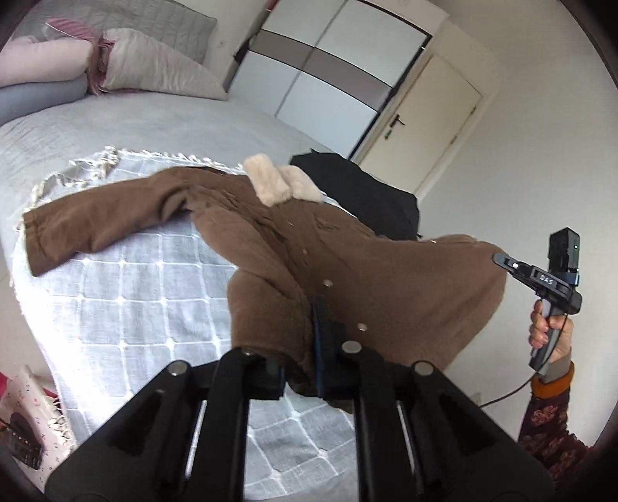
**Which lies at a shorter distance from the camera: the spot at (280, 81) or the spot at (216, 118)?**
The spot at (216, 118)

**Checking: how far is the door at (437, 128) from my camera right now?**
About 2.18 metres

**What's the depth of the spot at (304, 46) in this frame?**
About 1.77 metres

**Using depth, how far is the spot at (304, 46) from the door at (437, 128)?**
About 1.72 metres

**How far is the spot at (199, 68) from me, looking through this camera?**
About 1.14 metres

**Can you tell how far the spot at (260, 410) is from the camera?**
About 0.21 metres

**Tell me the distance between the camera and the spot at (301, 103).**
About 2.07 metres

